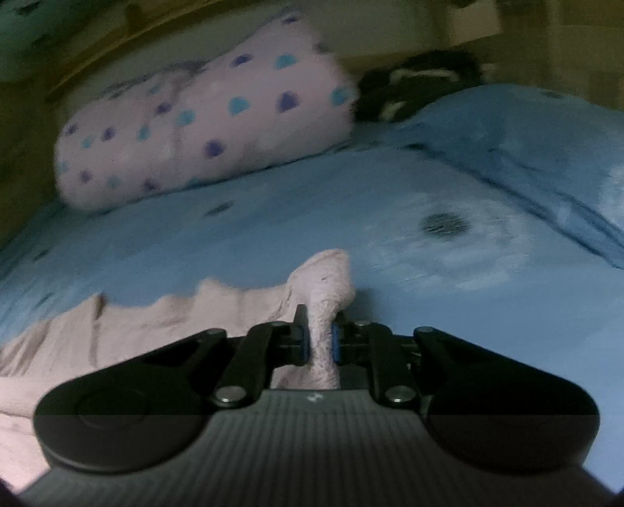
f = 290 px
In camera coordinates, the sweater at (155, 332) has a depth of 22.1 centimetres.
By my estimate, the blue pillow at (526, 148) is 30.6 centimetres from the camera.
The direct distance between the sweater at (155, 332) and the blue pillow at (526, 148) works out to 48.6 centimetres.
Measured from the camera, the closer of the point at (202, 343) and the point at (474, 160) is the point at (202, 343).
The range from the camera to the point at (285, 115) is 55.0 centimetres.
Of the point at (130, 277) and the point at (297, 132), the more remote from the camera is the point at (297, 132).
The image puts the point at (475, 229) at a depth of 26.1 centimetres.
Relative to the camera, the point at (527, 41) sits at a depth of 47.7 centimetres.
